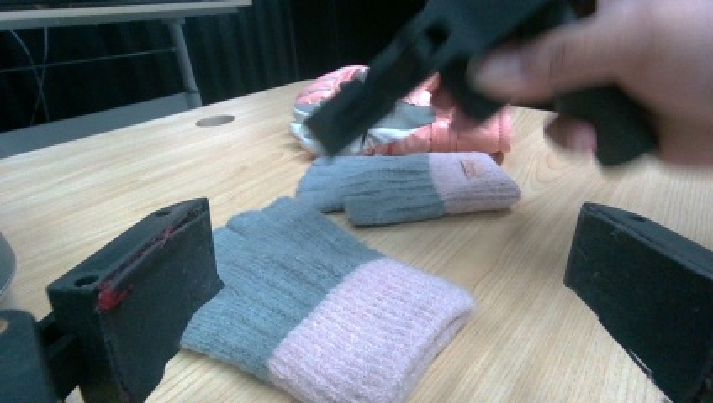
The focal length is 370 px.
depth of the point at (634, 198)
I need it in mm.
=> 255 mm.
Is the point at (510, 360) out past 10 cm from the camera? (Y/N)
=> Y.
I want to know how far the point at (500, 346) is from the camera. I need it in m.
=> 0.156 m.
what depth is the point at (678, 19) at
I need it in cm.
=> 12.3 cm.
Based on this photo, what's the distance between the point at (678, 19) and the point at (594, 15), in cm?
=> 3.0 cm.
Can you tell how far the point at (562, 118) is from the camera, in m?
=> 0.165 m.
